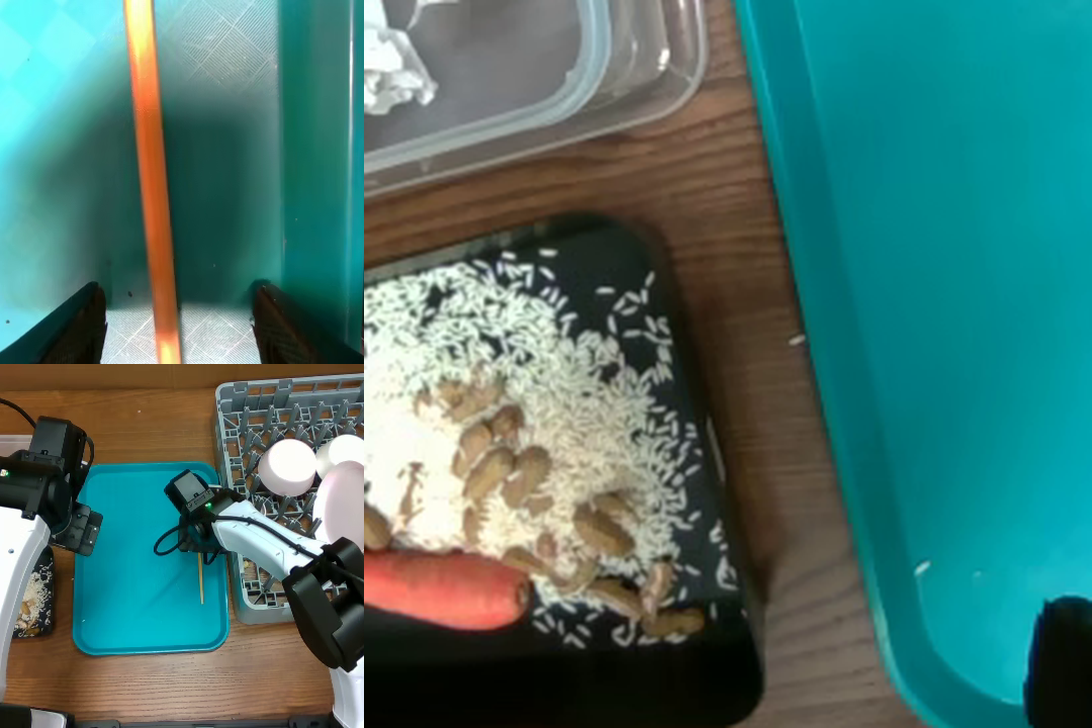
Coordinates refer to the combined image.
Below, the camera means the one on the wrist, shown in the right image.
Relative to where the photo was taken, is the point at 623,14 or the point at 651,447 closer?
the point at 623,14

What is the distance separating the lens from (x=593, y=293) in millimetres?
312

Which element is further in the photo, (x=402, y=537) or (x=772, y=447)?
(x=402, y=537)

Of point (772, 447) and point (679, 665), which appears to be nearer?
point (772, 447)

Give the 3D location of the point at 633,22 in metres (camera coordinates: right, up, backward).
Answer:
(-0.032, 0.114, -0.282)

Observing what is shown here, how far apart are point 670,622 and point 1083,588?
14.6cm

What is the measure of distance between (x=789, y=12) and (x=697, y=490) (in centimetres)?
16.9

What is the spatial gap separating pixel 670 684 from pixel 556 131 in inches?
8.40

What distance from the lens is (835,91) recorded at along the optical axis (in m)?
0.28

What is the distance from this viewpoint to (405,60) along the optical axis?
28.1cm

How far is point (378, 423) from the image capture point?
1.132 ft

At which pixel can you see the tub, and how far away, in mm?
(638, 6), 280 mm

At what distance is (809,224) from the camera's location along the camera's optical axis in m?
0.28

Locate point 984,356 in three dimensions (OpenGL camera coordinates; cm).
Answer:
(8.1, 0.3, -29.1)

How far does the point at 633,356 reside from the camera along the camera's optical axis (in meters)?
0.32

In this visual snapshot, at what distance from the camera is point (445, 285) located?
32.4cm

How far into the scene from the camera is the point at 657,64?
284mm

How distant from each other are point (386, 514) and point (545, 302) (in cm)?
12.2
